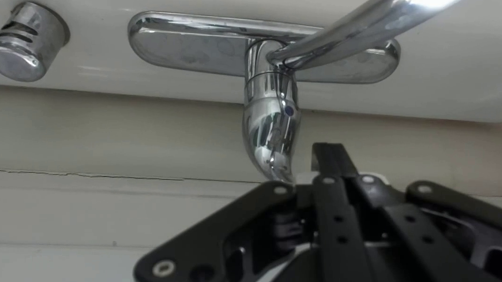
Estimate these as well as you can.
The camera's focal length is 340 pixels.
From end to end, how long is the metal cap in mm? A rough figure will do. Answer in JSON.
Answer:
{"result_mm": 69}
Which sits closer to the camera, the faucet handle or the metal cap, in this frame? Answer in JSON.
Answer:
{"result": "faucet handle"}
